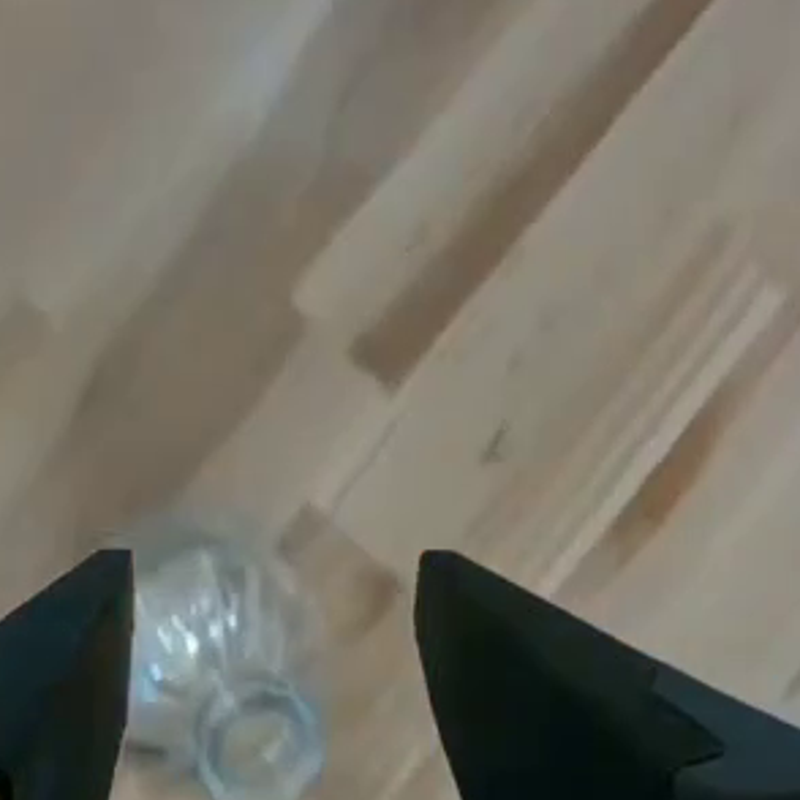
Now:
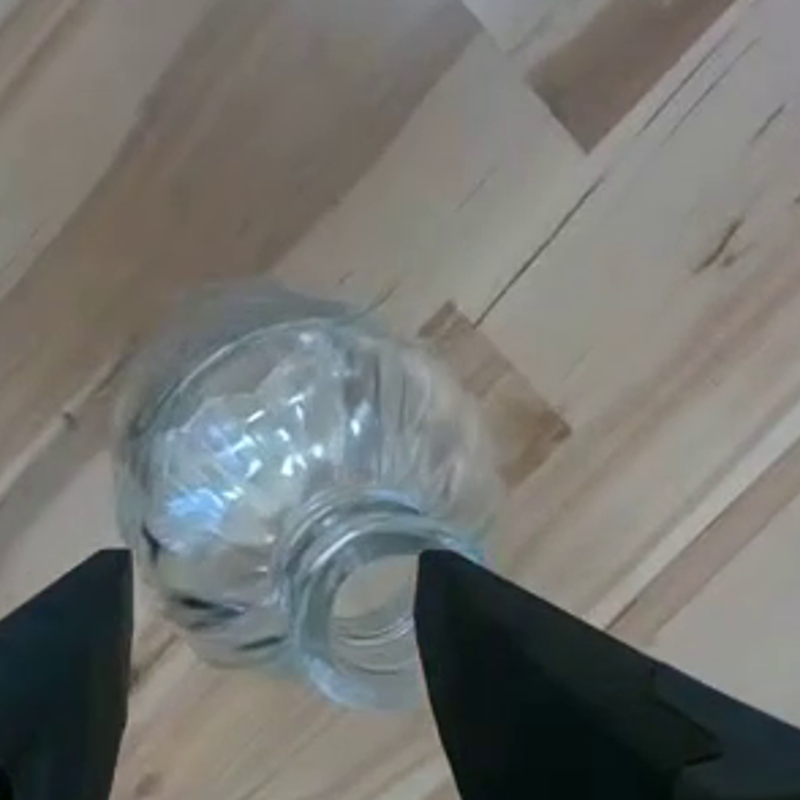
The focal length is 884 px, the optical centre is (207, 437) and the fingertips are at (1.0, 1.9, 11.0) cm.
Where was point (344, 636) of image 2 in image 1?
[237, 763]
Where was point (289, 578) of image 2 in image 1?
[196, 728]
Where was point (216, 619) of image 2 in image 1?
[153, 759]
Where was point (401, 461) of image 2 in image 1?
[261, 644]
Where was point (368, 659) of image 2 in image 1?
[256, 777]
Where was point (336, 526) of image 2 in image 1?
[225, 692]
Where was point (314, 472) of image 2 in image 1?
[208, 656]
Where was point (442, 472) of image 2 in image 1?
[291, 646]
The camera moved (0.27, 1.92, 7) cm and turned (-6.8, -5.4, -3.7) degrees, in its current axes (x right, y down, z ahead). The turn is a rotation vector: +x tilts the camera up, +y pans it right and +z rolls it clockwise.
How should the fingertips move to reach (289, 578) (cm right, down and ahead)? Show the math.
Same point in image 1: (196, 728)
Lens distortion: small
With the camera's turn undone = (196, 728) rotated by (6.8, 5.4, 3.7) degrees = (264, 617)
Disparity in y = 617 - 578 = 39 px
Pixels from centre = 617 - 437 = 180 px
Depth = (focal length × move down - pixels from centre × move ahead) / disparity = (884 × 1.92 - 180 × 7) / 39 = (1697.28 - 1260) / 39 = 437.28 / 39 = 11.2 cm
Right of the camera = (x - centre x) × depth / focal length = (289 - 207) × 11.2 / 884 = 1.0 cm
Down from the camera = (y - centre y) × depth / focal length = (578 - 437) × 11.2 / 884 = 1.8 cm
Offset = (right, down, depth) - fingertips = (1.0, 1.8, 11.2) - (1.0, 1.9, 11.0) = (0.0, -0.1, 0.2) cm
Between the fingers? yes
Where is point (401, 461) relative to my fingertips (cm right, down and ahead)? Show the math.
Same point in image 1: (261, 644)
Lens distortion: small
With the camera's turn undone = (261, 644) rotated by (6.8, 5.4, 3.7) degrees = (333, 543)
Disparity in y = 543 - 461 = 82 px
Pixels from centre = 543 - 437 = 106 px
Depth = (focal length × move down - pixels from centre × move ahead) / disparity = (884 × 1.92 - 106 × 7) / 82 = (1697.28 - 742) / 82 = 955.28 / 82 = 11.6 cm
Right of the camera = (x - centre x) × depth / focal length = (401 - 207) × 11.6 / 884 = 2.5 cm
Down from the camera = (y - centre y) × depth / focal length = (461 - 437) × 11.6 / 884 = 0.3 cm
Offset = (right, down, depth) - fingertips = (2.5, 0.3, 11.6) - (1.0, 1.9, 11.0) = (1.5, -1.6, 0.6) cm
Between the fingers? maybe
